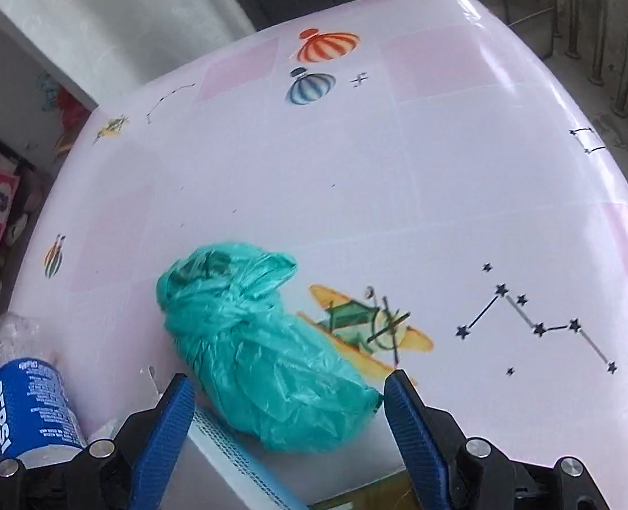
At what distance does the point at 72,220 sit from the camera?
0.315 m

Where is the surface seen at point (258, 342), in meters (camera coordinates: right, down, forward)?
(-0.019, 0.031, 0.120)

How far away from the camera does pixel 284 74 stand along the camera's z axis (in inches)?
11.26

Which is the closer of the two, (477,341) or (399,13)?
(477,341)

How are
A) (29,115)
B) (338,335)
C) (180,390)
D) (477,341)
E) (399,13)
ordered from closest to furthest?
(180,390), (477,341), (338,335), (399,13), (29,115)

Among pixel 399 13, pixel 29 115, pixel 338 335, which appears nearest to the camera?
pixel 338 335

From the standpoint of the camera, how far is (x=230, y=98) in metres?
0.299

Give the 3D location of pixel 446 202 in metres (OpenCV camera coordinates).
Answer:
(0.067, -0.027, 0.167)

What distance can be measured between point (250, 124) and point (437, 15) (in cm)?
21.1

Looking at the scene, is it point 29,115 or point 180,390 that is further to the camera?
point 29,115

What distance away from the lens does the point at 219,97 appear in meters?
0.311

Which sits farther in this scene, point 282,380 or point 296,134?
point 296,134

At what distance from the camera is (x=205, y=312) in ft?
0.418

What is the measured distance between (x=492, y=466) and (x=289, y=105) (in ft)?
0.855

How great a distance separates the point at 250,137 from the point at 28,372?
227 mm

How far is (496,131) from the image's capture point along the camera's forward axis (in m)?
0.176

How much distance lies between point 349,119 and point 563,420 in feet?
0.686

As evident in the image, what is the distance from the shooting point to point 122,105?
41.8cm

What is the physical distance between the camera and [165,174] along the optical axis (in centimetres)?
27.8

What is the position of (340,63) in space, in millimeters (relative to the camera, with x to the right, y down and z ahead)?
(25, -162, 265)

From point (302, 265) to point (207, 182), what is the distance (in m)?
0.115

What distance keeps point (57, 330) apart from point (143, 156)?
18.5cm

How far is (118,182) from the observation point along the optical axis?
30.8cm
